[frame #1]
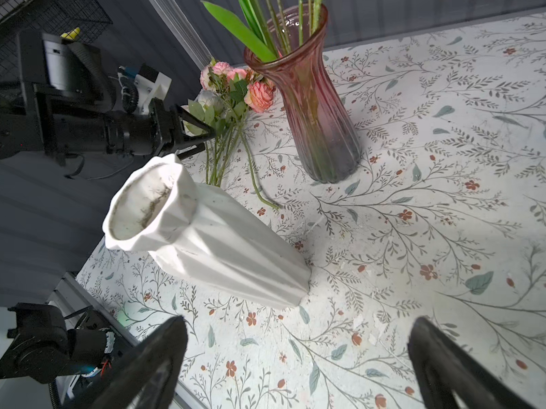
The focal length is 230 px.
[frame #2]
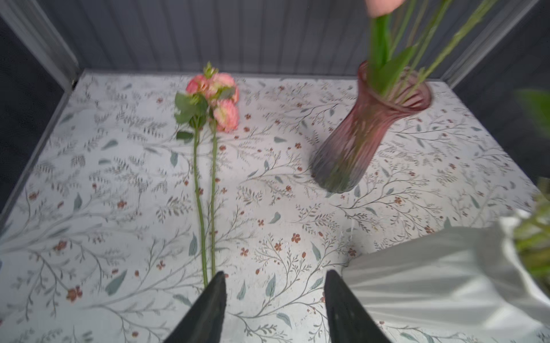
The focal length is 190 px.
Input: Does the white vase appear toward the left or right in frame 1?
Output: left
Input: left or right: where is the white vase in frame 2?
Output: right
